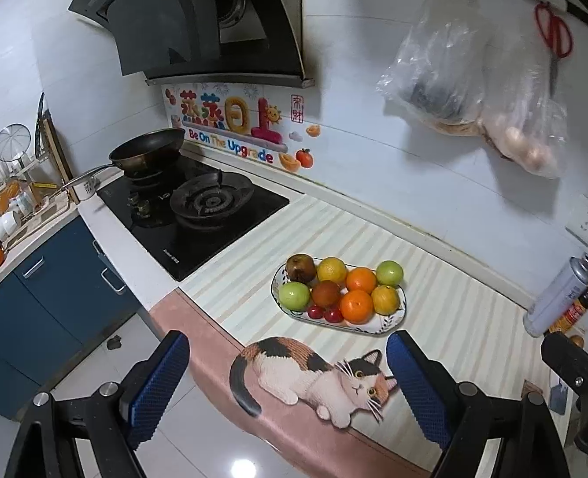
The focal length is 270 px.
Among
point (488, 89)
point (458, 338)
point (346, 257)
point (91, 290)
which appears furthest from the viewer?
point (91, 290)

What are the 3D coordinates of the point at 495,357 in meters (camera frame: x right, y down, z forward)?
(0.437, 0.245, 0.419)

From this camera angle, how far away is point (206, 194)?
2.591 ft

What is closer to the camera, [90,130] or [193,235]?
[193,235]

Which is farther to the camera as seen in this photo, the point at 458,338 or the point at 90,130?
the point at 90,130

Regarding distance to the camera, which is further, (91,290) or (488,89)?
(91,290)

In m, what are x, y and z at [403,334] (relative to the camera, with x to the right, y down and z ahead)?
(0.046, 0.040, 0.102)

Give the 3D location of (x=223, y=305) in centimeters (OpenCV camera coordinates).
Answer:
(-14.6, 13.5, 53.0)

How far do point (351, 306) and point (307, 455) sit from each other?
274mm

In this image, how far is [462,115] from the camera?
37.9 centimetres

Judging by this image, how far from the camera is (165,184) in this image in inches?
34.90

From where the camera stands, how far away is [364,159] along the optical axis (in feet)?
2.128

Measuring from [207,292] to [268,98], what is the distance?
56.7cm

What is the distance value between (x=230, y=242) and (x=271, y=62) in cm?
45.8

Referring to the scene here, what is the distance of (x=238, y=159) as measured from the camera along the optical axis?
0.949 metres

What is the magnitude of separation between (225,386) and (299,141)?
648 mm

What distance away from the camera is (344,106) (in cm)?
59.4

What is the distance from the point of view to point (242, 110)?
0.808 meters

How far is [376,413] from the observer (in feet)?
1.206

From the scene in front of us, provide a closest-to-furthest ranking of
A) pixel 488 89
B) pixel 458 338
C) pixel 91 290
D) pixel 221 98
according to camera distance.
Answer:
pixel 488 89, pixel 458 338, pixel 221 98, pixel 91 290

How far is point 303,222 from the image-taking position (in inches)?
28.59

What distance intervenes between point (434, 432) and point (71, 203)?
1.283 m

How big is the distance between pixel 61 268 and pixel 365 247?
1.212 m
